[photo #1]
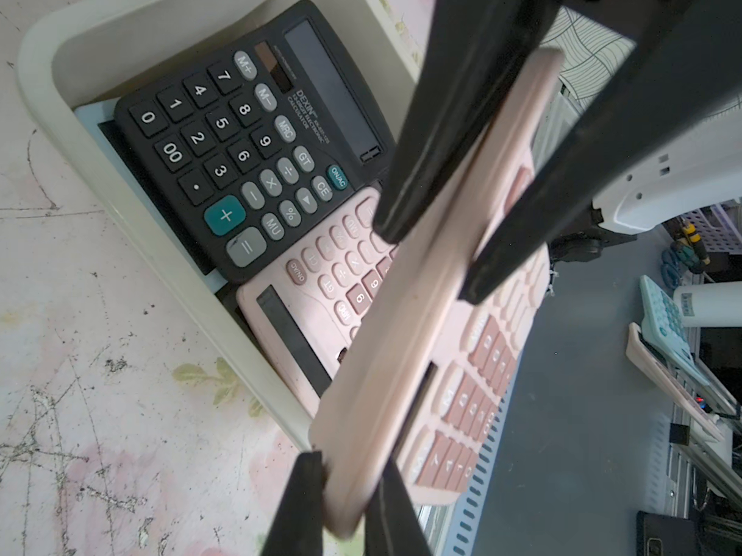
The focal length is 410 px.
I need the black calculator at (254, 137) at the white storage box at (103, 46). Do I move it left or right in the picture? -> Left.
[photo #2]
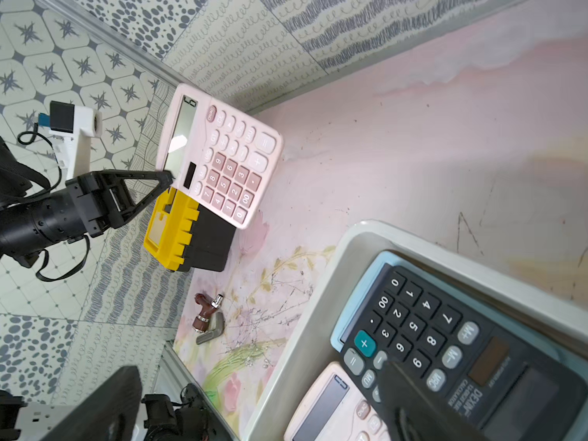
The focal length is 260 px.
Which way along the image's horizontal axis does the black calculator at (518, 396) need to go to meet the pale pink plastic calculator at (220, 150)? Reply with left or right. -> Left.
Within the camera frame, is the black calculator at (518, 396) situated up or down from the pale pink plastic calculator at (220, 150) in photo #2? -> Down.
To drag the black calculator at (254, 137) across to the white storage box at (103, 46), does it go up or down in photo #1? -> Up.
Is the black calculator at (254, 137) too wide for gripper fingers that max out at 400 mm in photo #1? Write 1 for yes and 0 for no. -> 0
